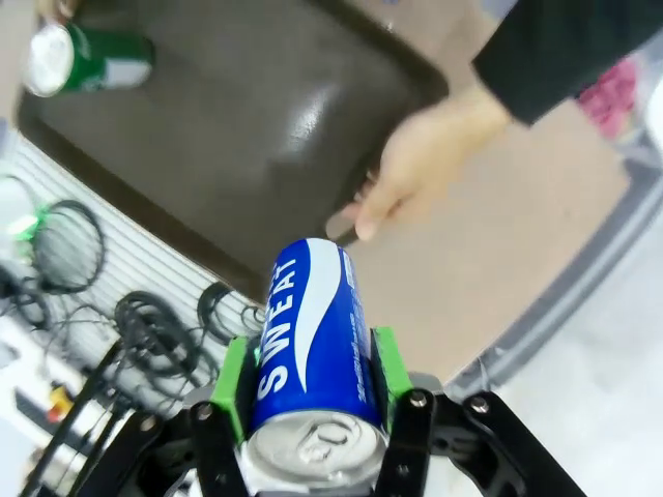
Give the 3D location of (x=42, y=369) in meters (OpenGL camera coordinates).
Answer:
(-0.843, -0.322, -0.833)

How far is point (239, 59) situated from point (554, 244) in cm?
56.0

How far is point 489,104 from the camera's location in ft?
0.826

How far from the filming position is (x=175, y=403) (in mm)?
912

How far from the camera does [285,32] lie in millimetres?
300

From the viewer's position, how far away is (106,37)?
225mm

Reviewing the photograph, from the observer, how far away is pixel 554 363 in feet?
5.120

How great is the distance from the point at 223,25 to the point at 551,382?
6.033 feet

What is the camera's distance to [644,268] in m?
1.387

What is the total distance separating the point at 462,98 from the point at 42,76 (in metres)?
0.313

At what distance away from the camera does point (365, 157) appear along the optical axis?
1.160ft

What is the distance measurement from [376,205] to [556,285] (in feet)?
5.536

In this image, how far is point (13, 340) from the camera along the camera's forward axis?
80.0 cm

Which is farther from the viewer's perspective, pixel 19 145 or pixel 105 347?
pixel 105 347

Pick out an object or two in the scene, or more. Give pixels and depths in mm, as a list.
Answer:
- blue can [312,331]: 137 mm
- tray [260,136]: 345 mm

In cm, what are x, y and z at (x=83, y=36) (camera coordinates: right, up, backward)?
(-17.9, 15.9, -19.4)

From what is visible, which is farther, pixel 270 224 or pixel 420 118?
pixel 270 224
